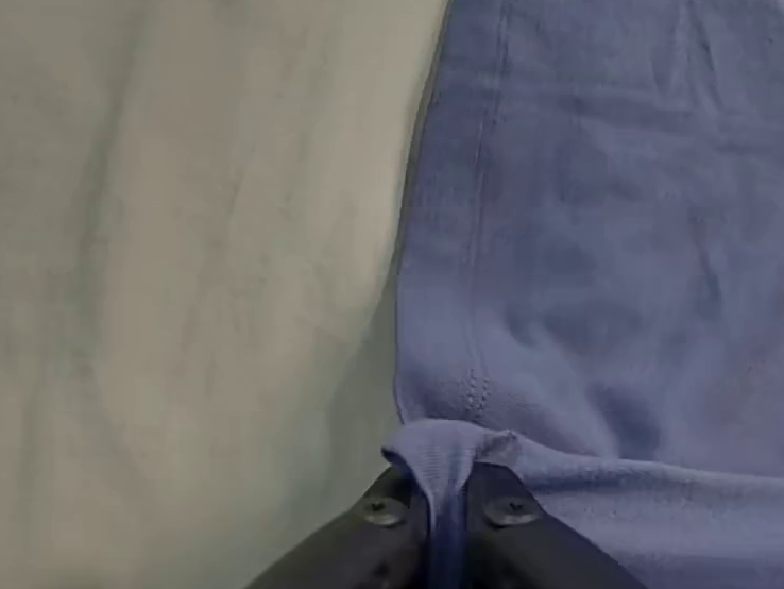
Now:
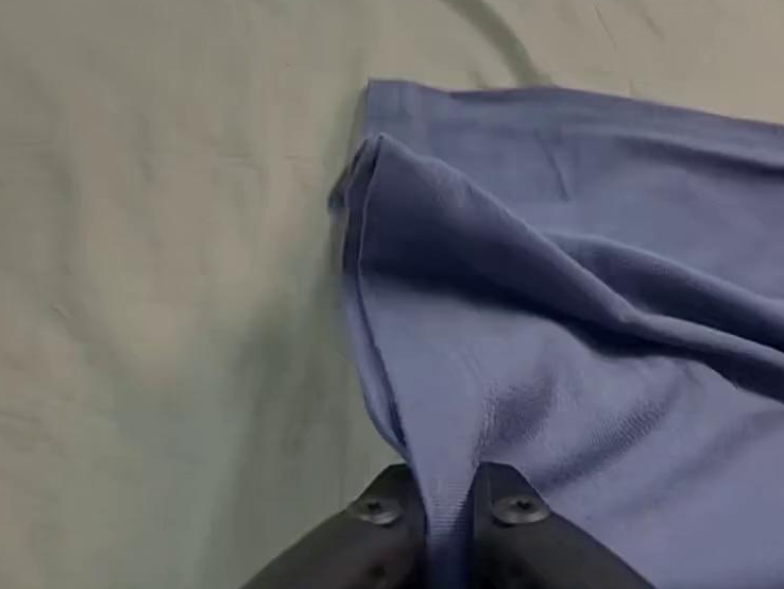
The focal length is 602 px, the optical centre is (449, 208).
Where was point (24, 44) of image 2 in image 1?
out of view
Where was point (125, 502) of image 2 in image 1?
[229, 20]
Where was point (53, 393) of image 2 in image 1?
out of view
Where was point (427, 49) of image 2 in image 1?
out of view
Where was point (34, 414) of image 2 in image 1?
out of view
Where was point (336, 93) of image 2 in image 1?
out of view
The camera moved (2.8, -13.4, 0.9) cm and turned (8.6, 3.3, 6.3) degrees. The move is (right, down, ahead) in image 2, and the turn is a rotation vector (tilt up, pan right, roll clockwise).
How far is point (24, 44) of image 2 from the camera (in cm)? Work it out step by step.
Same point in image 1: out of view, so can't triangulate
Depth ≈ 34.9 cm
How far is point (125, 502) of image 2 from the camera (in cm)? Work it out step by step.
Same point in image 1: (229, 20)
Lens distortion: too large to triangulate
Depth ≈ 18.4 cm
